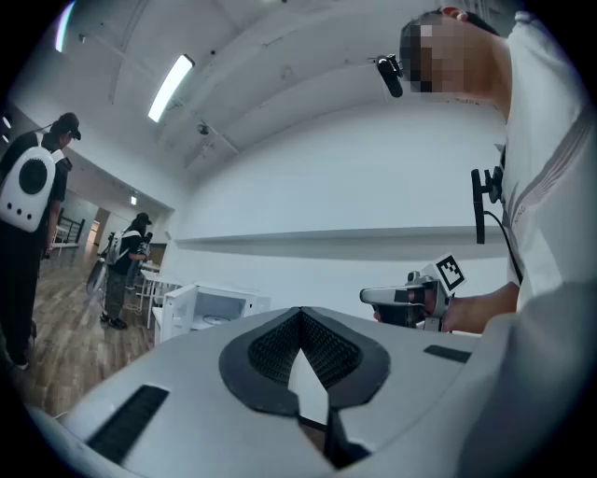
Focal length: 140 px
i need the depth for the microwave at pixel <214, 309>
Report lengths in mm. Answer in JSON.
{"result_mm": 822}

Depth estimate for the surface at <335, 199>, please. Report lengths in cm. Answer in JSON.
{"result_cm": 95.4}

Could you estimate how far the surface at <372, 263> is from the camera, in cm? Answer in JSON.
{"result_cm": 83.8}

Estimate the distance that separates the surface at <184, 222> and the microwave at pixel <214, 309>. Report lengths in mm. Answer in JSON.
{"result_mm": 2430}

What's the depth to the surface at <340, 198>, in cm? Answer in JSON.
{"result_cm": 94.2}

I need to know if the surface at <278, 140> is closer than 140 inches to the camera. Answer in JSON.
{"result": true}

